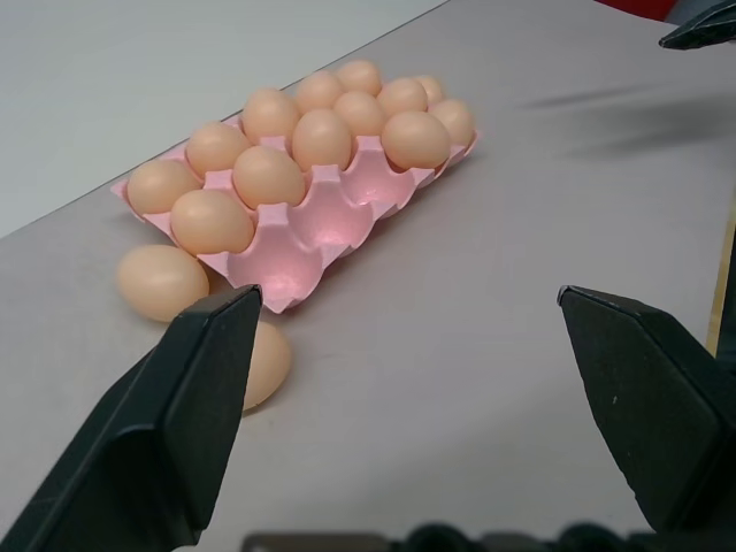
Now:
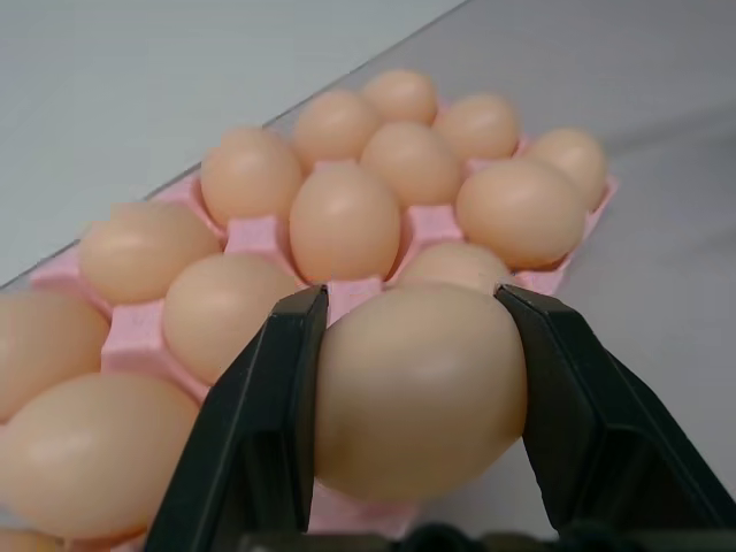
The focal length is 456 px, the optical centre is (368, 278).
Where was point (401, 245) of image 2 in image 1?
[352, 153]
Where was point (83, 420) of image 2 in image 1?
[207, 202]
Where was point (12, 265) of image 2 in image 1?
[128, 162]
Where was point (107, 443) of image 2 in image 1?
[217, 212]
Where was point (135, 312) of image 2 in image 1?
[218, 173]
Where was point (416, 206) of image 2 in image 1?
[360, 135]
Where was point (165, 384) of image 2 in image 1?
[236, 199]
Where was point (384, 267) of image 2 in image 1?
[342, 162]
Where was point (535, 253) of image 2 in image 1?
[419, 160]
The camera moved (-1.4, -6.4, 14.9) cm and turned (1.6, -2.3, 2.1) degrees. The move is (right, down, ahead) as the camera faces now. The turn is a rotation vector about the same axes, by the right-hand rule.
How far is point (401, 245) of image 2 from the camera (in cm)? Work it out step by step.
Same point in image 1: (352, 153)
Lens distortion: small
With the camera's turn undone = (352, 153) rotated by (-1.6, 2.3, -2.1) degrees = (366, 167)
Shift in y = 167 - 245 = -78 px
Pixels from centre = 167 - 278 = -111 px
Depth = (focal length * move down - pixels from centre * move ahead) / shift = (456 * (-6.4) - (-111) * 14.9) / (-78) = (-2918.4 - (-1653.9)) / (-78) = -1264.5 / (-78) = 16.2 cm
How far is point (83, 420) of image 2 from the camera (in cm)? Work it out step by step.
Same point in image 1: (207, 202)
Lens distortion: small
With the camera's turn undone = (207, 202) rotated by (-1.6, 2.3, -2.1) degrees = (226, 221)
Shift in y = 221 - 420 = -199 px
Pixels from centre = 221 - 278 = -57 px
Depth = (focal length * move down - pixels from centre * move ahead) / shift = (456 * (-6.4) - (-57) * 14.9) / (-199) = (-2918.4 - (-849.3)) / (-199) = -2069.1 / (-199) = 10.4 cm
